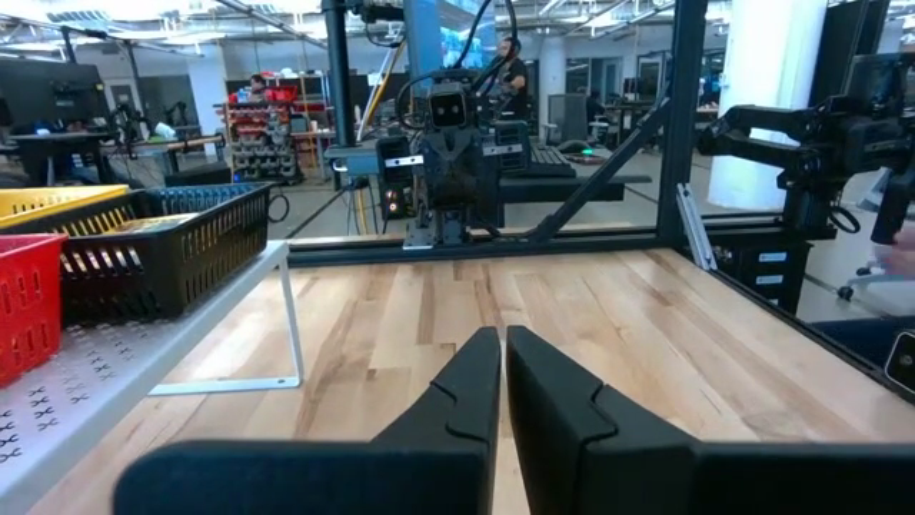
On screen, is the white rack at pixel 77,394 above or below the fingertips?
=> In the picture, the white rack at pixel 77,394 is below the fingertips.
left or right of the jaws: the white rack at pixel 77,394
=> For alignment with the white rack at pixel 77,394, the direction of travel is left.
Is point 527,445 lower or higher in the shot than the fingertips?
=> Point 527,445 is lower in the shot.
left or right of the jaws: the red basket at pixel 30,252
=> For alignment with the red basket at pixel 30,252, the direction of travel is left.
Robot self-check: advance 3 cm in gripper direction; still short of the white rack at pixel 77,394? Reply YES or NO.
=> YES.
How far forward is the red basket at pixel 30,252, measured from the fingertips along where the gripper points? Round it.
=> The forward distance from the fingertips along the gripper's axis to the red basket at pixel 30,252 is 4 in.
